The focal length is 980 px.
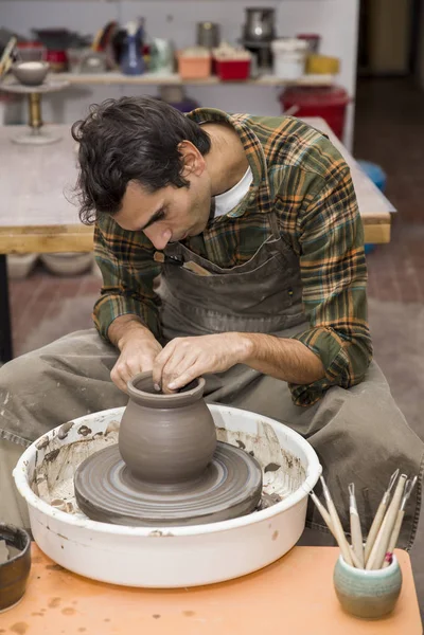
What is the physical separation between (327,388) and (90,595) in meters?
0.81

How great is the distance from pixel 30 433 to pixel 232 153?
86cm

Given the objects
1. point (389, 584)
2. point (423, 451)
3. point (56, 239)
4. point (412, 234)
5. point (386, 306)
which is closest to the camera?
point (389, 584)

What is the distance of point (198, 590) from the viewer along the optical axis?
1.92 meters

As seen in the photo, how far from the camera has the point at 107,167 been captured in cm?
213

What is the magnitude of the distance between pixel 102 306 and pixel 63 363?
22 cm

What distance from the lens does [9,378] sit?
2412 mm

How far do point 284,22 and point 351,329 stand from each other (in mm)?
4707

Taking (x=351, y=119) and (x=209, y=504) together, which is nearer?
(x=209, y=504)

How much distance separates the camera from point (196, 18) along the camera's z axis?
6.59m

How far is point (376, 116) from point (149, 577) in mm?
8889

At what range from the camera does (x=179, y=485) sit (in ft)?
6.91

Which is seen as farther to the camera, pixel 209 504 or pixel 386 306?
pixel 386 306

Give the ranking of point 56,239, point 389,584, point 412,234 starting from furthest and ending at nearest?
1. point 412,234
2. point 56,239
3. point 389,584

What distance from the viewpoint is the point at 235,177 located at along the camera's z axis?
2.45 m

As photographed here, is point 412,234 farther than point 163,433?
Yes

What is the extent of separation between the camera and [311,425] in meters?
2.35

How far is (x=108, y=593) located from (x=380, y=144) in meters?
7.48

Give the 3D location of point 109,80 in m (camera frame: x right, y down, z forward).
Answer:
(-0.65, -1.50, 6.17)

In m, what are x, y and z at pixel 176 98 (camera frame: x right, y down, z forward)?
(-0.23, -1.44, 6.41)

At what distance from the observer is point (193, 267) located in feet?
8.57

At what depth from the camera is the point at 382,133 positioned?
937 centimetres

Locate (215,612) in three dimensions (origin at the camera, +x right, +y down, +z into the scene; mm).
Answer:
(7, 554, 1832)
